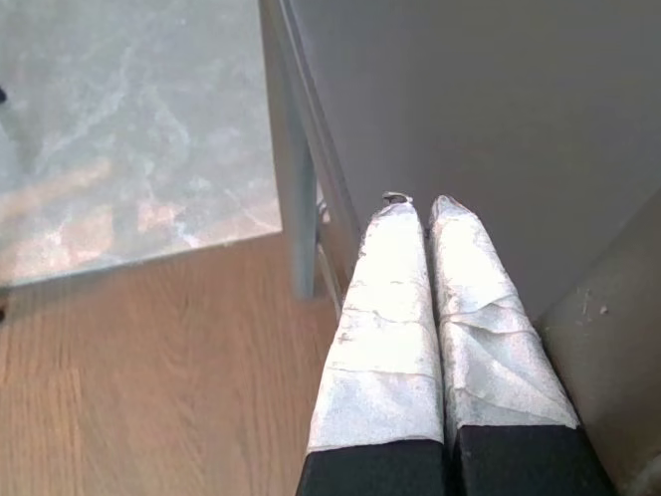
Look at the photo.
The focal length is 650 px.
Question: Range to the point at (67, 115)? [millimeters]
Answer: Maybe 1013 mm.

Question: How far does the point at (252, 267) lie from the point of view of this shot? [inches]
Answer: 34.9 in from the camera.

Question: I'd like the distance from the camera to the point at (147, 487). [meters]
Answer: Approximately 0.755 m.

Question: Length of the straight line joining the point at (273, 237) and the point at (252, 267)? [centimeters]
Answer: Around 5.5 cm, point to point.

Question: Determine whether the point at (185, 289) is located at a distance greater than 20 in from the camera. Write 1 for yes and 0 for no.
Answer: 1

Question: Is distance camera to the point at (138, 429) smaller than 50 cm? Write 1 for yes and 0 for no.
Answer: 0

